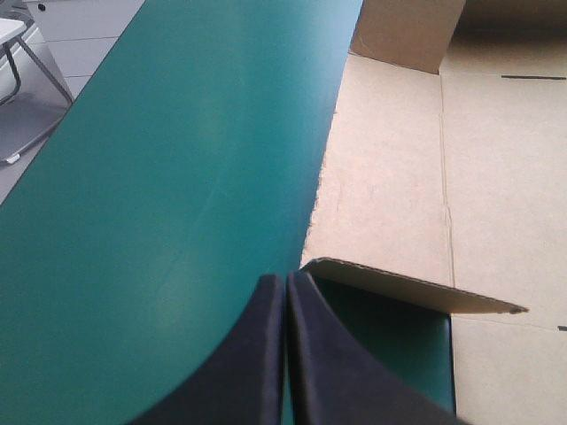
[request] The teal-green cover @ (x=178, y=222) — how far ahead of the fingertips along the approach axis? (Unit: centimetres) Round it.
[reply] It's 22 centimetres.
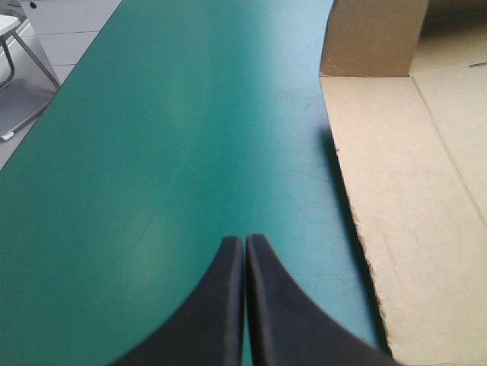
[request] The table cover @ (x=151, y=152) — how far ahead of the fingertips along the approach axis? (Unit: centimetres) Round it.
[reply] It's 27 centimetres.
